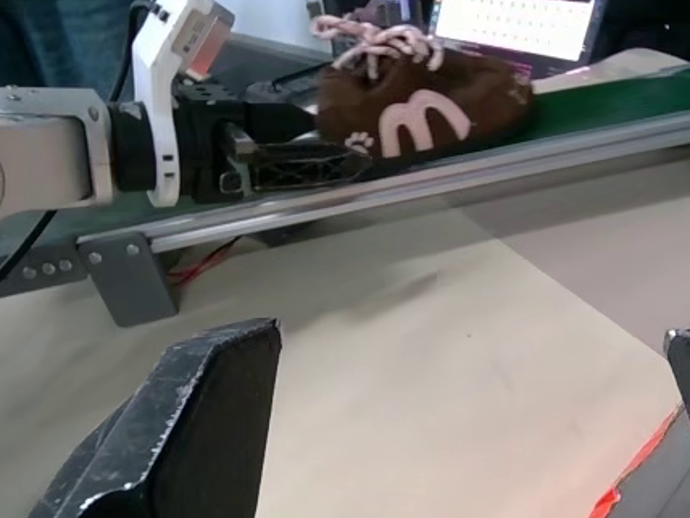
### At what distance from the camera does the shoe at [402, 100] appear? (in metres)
0.406 m

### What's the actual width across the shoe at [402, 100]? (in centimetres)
8.1 cm

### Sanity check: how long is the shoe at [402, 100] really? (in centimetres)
14.4 cm

